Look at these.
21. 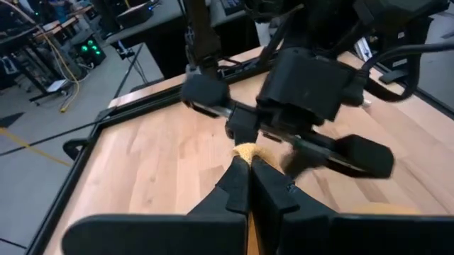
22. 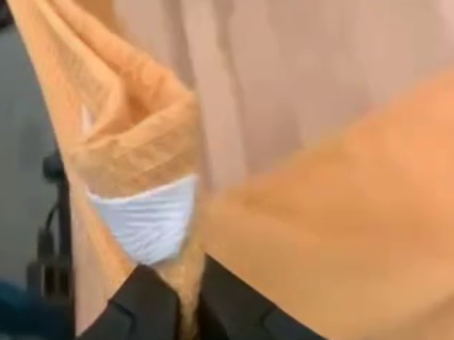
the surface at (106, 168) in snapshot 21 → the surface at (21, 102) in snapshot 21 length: 5456 millimeters
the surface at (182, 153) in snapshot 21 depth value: 496 millimeters
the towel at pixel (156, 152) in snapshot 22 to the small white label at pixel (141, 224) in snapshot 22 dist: 15 millimeters
